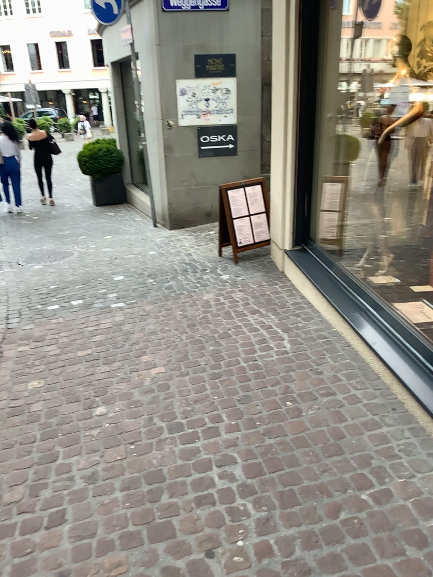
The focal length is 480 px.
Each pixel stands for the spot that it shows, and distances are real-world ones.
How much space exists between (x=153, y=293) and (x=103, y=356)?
4.22 feet

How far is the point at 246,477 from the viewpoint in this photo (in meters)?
2.13

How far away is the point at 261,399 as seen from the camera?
272 cm

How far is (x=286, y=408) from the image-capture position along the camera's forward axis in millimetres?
2615

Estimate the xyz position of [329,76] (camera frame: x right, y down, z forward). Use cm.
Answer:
(97, -175, 409)

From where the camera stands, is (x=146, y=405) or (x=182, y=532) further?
(x=146, y=405)

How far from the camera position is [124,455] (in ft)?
7.68

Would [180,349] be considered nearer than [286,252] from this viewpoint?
Yes

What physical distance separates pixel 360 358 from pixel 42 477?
77.2 inches

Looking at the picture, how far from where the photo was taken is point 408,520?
6.02 feet

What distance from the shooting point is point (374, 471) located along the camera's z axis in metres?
2.10

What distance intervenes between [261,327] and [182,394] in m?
1.03

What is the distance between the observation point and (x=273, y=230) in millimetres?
4836

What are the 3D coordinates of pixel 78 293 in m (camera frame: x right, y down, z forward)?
(-1.34, 0.11, 4.72)

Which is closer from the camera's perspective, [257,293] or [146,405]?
[146,405]

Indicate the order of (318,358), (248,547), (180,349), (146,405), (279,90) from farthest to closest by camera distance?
(279,90)
(180,349)
(318,358)
(146,405)
(248,547)

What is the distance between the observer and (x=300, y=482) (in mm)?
2074

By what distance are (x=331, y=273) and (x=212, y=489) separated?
87.7 inches

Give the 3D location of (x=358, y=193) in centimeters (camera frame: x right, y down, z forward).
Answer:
(131, -81, 439)

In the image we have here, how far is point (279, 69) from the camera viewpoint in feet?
13.6

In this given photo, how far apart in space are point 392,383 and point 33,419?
2034 millimetres

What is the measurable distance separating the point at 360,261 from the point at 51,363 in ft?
8.22

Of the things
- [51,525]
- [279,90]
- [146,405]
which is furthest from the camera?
[279,90]
